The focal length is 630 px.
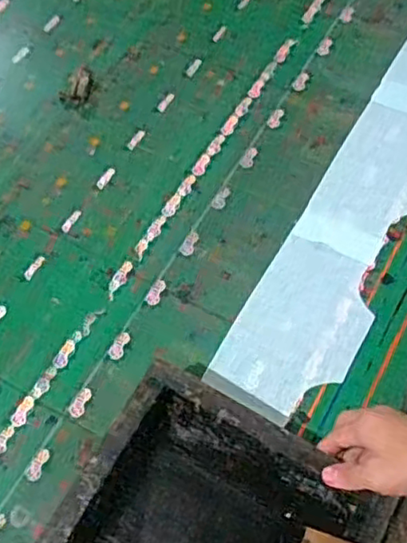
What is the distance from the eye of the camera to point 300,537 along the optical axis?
57.2 cm

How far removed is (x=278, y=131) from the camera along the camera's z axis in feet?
2.799

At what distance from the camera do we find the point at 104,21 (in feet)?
3.258

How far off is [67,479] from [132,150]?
440mm

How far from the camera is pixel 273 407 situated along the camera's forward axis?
659 mm

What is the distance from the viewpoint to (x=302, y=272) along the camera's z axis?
72.8 cm

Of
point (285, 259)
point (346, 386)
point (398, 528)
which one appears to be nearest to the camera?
point (398, 528)

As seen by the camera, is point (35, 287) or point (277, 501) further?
point (35, 287)

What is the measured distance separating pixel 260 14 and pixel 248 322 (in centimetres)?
50.6

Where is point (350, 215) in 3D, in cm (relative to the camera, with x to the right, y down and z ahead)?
(18.0, -6.8, 76.7)

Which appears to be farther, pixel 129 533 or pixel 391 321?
pixel 391 321

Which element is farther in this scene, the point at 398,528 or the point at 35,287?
the point at 35,287

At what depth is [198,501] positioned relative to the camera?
1.949 ft

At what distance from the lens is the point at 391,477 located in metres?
0.483

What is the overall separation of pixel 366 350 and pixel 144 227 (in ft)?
1.011

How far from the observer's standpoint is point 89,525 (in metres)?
0.577

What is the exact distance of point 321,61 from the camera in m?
0.910

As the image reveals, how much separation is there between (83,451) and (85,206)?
31.7cm

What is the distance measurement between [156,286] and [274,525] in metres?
0.303

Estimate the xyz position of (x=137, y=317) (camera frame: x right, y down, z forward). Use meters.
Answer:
(-0.075, 0.053, 0.728)

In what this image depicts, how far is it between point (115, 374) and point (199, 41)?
20.40 inches

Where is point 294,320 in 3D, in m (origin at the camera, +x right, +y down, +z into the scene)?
(0.102, 0.055, 0.699)

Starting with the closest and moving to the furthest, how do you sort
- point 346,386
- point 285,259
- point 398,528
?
point 398,528 → point 346,386 → point 285,259
